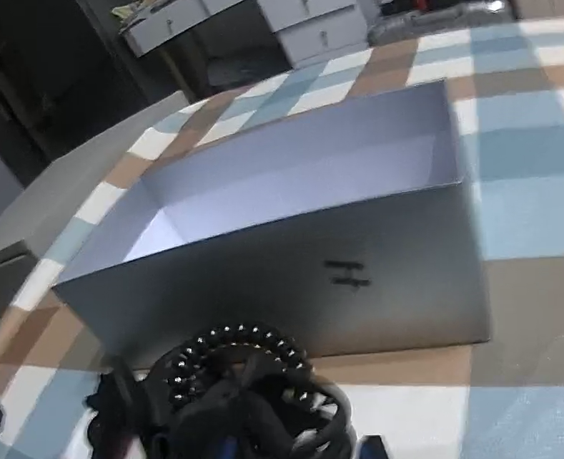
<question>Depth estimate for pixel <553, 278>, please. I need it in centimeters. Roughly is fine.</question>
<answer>approx. 15cm</answer>
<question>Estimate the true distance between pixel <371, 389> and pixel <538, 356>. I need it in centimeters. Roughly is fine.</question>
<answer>approx. 6cm</answer>
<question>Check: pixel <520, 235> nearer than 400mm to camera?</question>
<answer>yes</answer>
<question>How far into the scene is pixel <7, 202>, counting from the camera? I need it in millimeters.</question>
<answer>approx. 2781mm</answer>
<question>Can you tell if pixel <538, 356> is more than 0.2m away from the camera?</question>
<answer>no</answer>
